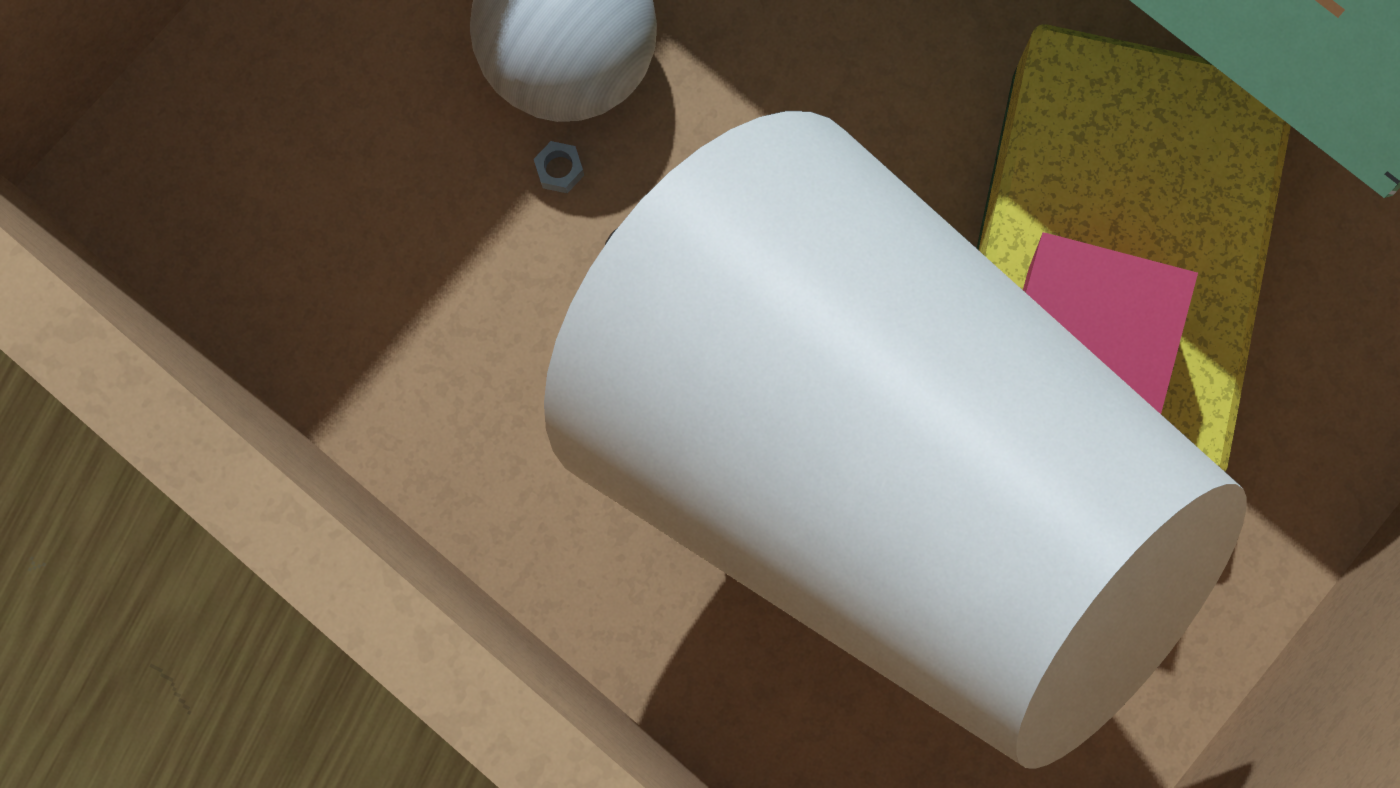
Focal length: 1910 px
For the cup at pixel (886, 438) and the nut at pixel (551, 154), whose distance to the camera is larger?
The nut.
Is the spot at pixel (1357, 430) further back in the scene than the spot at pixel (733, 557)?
Yes.
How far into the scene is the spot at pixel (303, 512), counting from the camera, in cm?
24.4 cm.
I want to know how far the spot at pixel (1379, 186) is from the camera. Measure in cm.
32.6 cm.
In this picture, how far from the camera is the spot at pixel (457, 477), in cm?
41.3 cm.
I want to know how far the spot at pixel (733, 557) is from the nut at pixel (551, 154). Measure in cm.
13.5 cm.
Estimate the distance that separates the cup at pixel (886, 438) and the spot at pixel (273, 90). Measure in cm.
19.6 cm.
